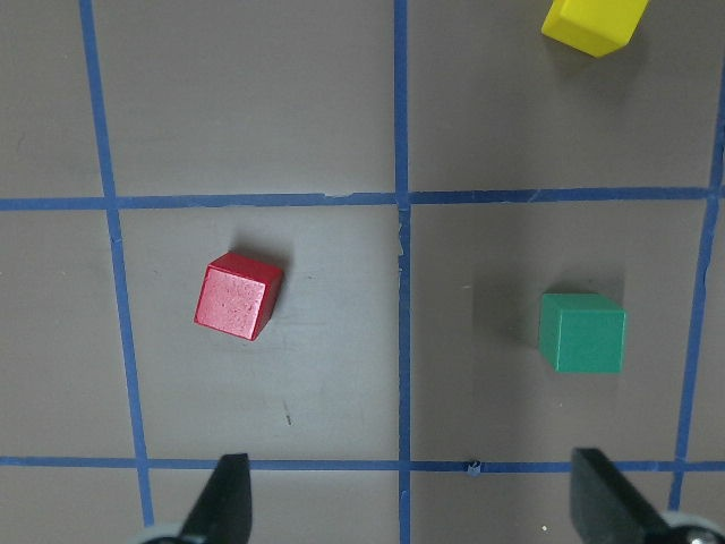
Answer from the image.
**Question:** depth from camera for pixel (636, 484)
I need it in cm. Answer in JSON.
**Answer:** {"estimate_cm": 46.4}

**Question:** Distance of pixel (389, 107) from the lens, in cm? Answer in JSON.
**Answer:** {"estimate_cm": 40.5}

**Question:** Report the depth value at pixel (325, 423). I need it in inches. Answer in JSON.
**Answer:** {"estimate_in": 18.3}

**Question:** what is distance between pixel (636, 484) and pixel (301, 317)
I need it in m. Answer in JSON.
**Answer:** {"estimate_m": 0.330}

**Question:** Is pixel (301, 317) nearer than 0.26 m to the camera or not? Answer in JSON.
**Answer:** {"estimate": false}

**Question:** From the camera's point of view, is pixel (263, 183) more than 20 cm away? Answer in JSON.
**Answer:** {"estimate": true}

